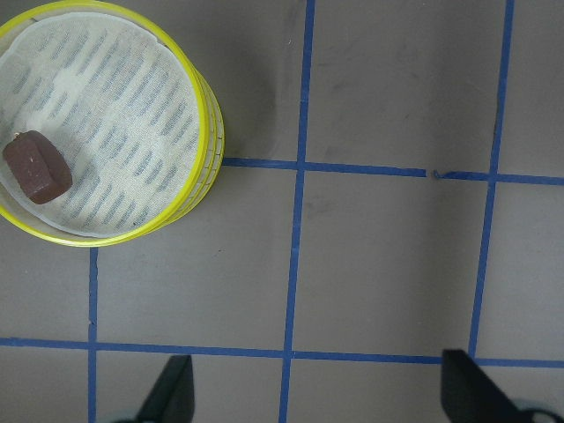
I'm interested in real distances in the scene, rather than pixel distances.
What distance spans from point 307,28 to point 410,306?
0.362 meters

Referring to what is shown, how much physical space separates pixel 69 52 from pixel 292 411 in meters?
0.484

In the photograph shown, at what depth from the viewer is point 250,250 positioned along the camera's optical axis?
502 millimetres

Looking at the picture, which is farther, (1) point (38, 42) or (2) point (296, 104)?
(2) point (296, 104)

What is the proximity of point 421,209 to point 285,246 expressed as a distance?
0.175 meters

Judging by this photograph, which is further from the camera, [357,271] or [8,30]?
[357,271]

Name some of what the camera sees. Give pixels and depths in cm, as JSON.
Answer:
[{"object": "steamer", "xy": [110, 123], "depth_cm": 39.5}]

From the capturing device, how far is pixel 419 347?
0.524 metres

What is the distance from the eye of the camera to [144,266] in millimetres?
500

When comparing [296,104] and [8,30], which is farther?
[296,104]

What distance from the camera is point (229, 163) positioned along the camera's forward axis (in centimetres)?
48.9

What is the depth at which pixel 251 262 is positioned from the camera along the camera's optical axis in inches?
19.84

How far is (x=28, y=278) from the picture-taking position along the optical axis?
19.54 inches

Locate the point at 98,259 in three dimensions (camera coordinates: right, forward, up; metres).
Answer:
(-0.231, 0.497, -0.062)

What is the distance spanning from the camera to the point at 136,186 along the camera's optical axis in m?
0.402

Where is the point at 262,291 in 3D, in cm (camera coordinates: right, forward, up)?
(-3.1, 50.9, -10.3)

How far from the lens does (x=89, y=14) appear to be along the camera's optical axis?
1.198ft

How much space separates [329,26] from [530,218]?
343 mm
